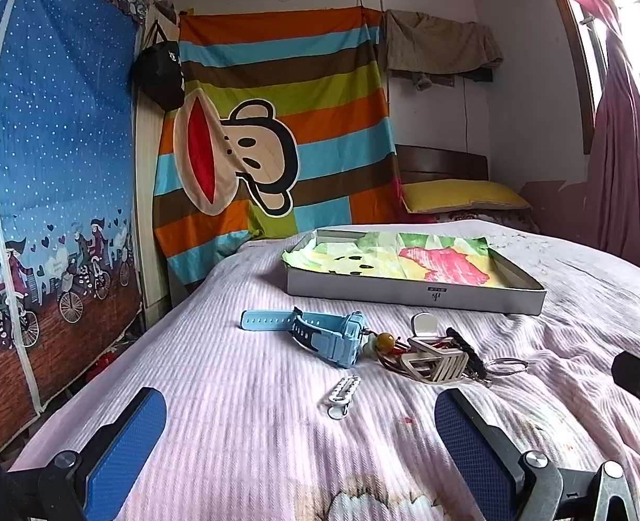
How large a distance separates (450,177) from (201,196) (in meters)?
1.46

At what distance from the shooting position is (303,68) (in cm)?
169.5

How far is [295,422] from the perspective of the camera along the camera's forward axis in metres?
0.17

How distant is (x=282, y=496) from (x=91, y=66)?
1.24 metres

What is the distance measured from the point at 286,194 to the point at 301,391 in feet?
5.05

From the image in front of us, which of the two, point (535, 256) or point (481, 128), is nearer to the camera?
point (535, 256)

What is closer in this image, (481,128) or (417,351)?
(417,351)

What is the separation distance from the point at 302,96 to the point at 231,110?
41.7 centimetres

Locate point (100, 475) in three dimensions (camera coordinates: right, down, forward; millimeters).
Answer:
(-55, 52, 54)

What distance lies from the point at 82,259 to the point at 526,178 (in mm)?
2072

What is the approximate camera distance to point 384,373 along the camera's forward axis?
0.774ft

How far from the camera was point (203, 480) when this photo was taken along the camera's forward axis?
0.411 ft

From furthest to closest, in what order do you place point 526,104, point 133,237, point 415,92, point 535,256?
point 415,92, point 526,104, point 133,237, point 535,256

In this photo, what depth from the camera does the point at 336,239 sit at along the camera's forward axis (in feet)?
1.98

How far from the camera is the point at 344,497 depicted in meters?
0.13

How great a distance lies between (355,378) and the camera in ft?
0.75

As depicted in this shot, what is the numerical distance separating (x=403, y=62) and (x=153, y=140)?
4.937 feet

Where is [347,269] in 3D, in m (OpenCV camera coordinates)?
(0.042, 0.013, 0.496)

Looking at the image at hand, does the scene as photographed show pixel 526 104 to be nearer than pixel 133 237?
No

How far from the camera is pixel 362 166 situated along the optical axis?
5.566 ft

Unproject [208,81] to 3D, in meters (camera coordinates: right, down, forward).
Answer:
(-0.597, -1.018, 1.538)

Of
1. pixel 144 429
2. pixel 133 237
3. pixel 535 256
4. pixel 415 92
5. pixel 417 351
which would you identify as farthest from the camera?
pixel 415 92

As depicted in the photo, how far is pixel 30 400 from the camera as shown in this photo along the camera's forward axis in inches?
19.87
